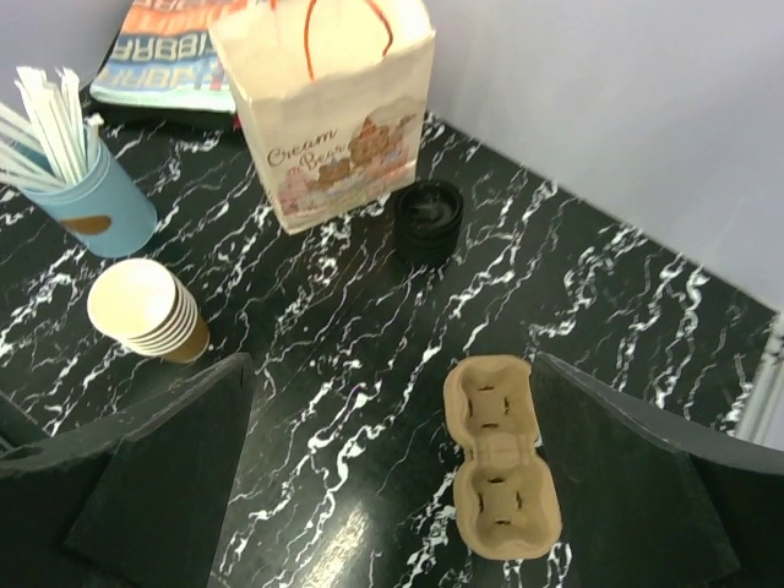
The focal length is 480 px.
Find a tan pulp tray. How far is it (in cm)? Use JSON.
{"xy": [507, 508], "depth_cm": 54.2}
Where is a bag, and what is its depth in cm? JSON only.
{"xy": [327, 74], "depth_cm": 46.5}
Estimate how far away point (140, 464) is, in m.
0.082
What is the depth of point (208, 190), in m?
0.724
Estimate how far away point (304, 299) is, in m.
0.664
